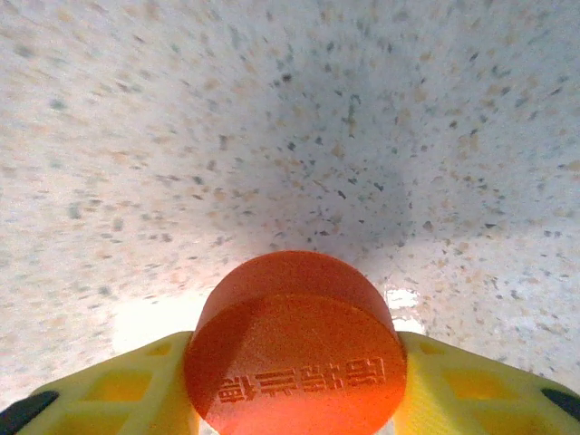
real distance pixel [268, 313] to pixel [194, 33] = 8.4 cm
pixel [488, 69] z-depth = 10.1 cm
pixel [219, 73] range from camera = 10.7 cm
depth to pixel [169, 375] = 6.8 cm
nearest to cam (pixel [268, 313]|pixel [194, 33]) = pixel [268, 313]
